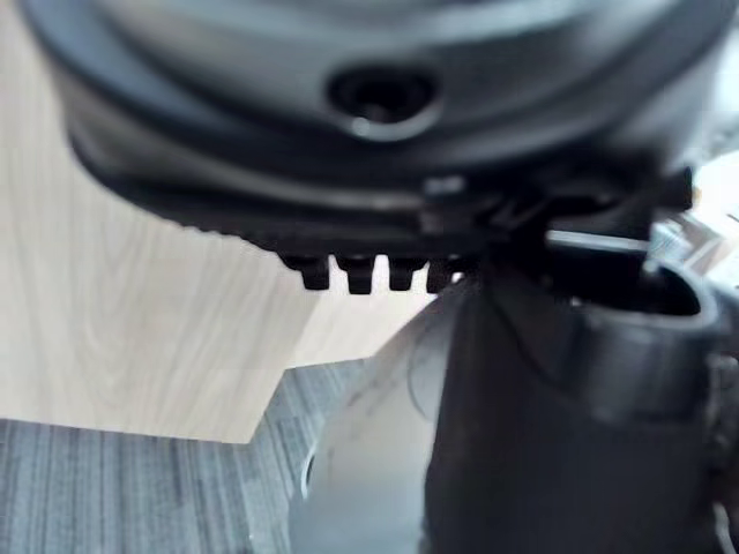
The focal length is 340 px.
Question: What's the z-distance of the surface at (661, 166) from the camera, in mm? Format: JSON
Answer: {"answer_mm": 44}

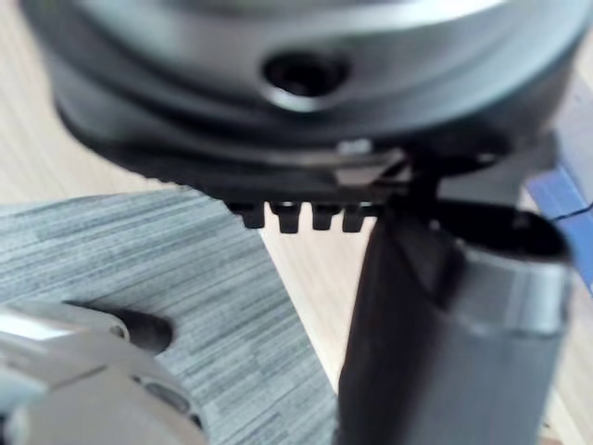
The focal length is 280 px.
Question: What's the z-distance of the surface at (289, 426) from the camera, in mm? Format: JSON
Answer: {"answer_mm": 527}

